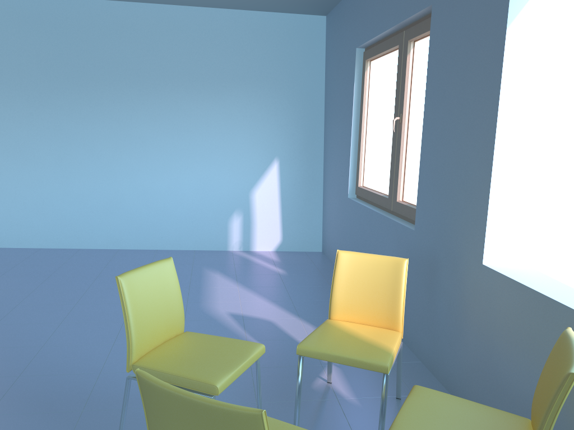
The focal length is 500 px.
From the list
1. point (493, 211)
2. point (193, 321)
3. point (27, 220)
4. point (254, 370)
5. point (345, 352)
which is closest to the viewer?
point (345, 352)

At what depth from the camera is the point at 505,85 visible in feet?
6.79

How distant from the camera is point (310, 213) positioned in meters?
5.34

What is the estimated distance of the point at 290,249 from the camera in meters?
5.34

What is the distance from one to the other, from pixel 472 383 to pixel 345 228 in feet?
7.57

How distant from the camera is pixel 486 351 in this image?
215 centimetres

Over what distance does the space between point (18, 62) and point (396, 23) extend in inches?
146

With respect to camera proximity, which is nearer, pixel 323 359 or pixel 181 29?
pixel 323 359

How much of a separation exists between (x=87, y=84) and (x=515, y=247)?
4329 millimetres

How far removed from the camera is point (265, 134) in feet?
17.2

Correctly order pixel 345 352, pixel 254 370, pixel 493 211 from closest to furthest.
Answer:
pixel 345 352, pixel 493 211, pixel 254 370

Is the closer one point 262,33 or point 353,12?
point 353,12

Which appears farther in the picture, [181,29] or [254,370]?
[181,29]

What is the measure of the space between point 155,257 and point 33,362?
7.42ft

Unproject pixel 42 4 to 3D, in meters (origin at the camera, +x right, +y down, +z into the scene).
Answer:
(-2.39, -2.07, 4.87)

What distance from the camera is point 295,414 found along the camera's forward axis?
83.5 inches

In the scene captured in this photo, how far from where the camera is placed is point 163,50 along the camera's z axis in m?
5.06

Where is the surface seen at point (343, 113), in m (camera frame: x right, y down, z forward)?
(0.52, -0.92, 4.53)

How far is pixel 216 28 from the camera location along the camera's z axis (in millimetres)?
5130

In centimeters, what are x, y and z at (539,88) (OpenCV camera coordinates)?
(106, -53, 209)

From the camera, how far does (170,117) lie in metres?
5.09

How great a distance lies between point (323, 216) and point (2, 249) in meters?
3.28

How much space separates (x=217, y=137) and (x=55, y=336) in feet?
9.02
